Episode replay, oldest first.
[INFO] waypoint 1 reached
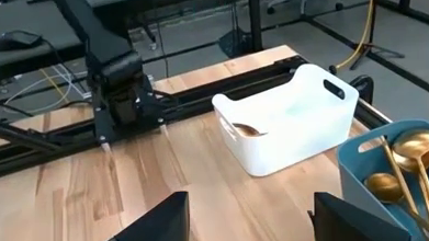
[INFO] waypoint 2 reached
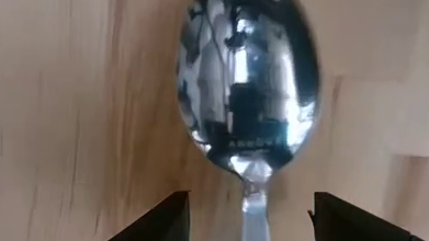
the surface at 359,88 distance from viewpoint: 11 centimeters
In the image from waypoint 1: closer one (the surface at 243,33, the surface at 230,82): the surface at 230,82
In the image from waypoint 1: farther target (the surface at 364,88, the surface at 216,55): the surface at 216,55
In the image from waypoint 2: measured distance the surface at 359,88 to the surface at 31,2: 10 centimeters
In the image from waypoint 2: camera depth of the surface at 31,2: 10 centimeters
